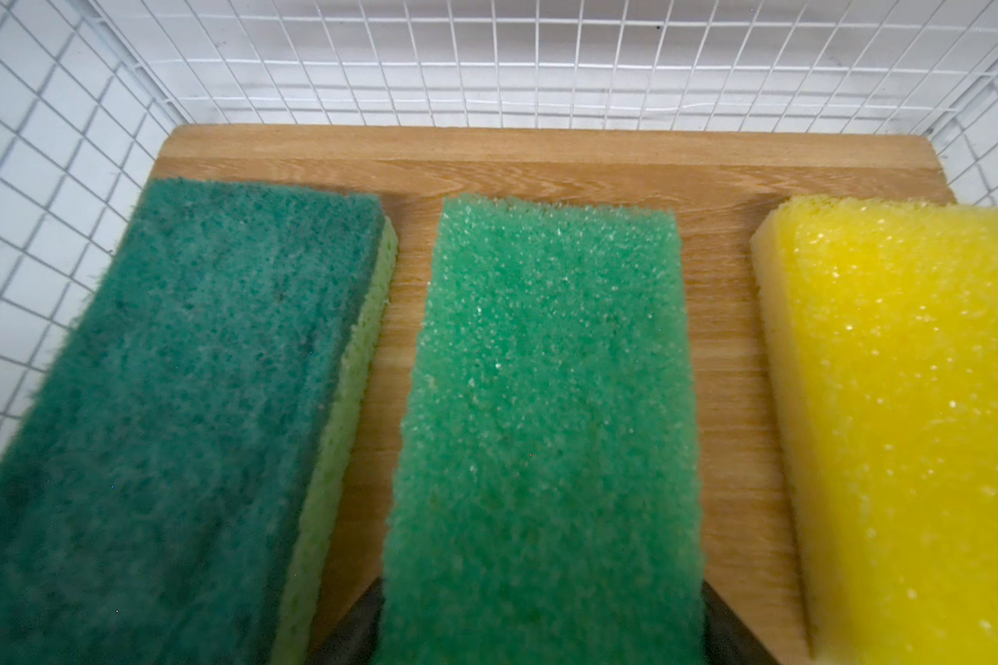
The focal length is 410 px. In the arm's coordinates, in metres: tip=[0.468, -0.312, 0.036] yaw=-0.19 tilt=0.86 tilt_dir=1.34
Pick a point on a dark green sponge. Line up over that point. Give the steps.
Dark green sponge: at (161, 419)
Going straight down, the gripper lands at: (531, 596)
Offset right in the picture ≈ -0.086 m
Offset up in the picture ≈ 0.036 m
Picture right, in the arm's axes = (cos(yaw), sin(yaw)) = (cos(-0.19), sin(-0.19)) = (0.982, -0.189)
Picture up, in the arm's axes = (-sin(yaw), cos(yaw)) = (0.189, 0.982)
Move = offset right * picture right + offset up * picture up = -0.086 * (0.982, -0.189) + 0.036 * (0.189, 0.982) = (-0.078, 0.052) m
New position = tip + move = (0.468, -0.312) + (-0.078, 0.052) = (0.390, -0.260) m
Length of the move = sqrt((-0.078)^2 + 0.052^2) = 0.094 m
Lined up already (within 0.02 m)? 0.094 >= 0.02, so no
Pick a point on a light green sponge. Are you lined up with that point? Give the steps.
Light green sponge: at (547, 393)
Going straight down, the gripper lands at: (531, 596)
Offset right in the picture ≈ 0.003 m
Offset up in the picture ≈ 0.041 m
Picture right, in the arm's axes = (cos(yaw), sin(yaw)) = (cos(-0.19), sin(-0.19)) = (0.982, -0.189)
Picture up, in the arm's axes = (-sin(yaw), cos(yaw)) = (0.189, 0.982)
Move = offset right * picture right + offset up * picture up = 0.003 * (0.982, -0.189) + 0.041 * (0.189, 0.982) = (0.011, 0.040) m
New position = tip + move = (0.468, -0.312) + (0.011, 0.040) = (0.479, -0.272) m
Length of the move = sqrt(0.011^2 + 0.040^2) = 0.041 m
Lined up (within 0.02 m)? 0.041 >= 0.02, so no
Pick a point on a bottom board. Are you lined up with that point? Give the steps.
Bottom board: at (726, 381)
Going straight down, the gripper lands at: (531, 596)
Offset right in the picture ≈ 0.058 m
Offset up in the picture ≈ 0.052 m
Picture right, in the arm's axes = (cos(yaw), sin(yaw)) = (cos(-0.19), sin(-0.19)) = (0.982, -0.189)
Picture up, in the arm's axes = (-sin(yaw), cos(yaw)) = (0.189, 0.982)
Move = offset right * picture right + offset up * picture up = 0.058 * (0.982, -0.189) + 0.052 * (0.189, 0.982) = (0.067, 0.040) m
New position = tip + move = (0.468, -0.312) + (0.067, 0.040) = (0.535, -0.272) m
Length of the move = sqrt(0.067^2 + 0.040^2) = 0.078 m
Lined up (within 0.02 m)? 0.078 >= 0.02, so no
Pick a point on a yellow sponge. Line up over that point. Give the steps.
Yellow sponge: at (942, 431)
Going straight down, the gripper lands at: (531, 596)
Offset right in the picture ≈ 0.096 m
Offset up in the picture ≈ 0.033 m
Picture right, in the arm's axes = (cos(yaw), sin(yaw)) = (cos(-0.19), sin(-0.19)) = (0.982, -0.189)
Picture up, in the arm's axes = (-sin(yaw), cos(yaw)) = (0.189, 0.982)
Move = offset right * picture right + offset up * picture up = 0.096 * (0.982, -0.189) + 0.033 * (0.189, 0.982) = (0.101, 0.014) m
New position = tip + move = (0.468, -0.312) + (0.101, 0.014) = (0.569, -0.298) m
Length of the move = sqrt(0.101^2 + 0.014^2) = 0.102 m
Lined up already (within 0.02 m)? 0.102 >= 0.02, so no
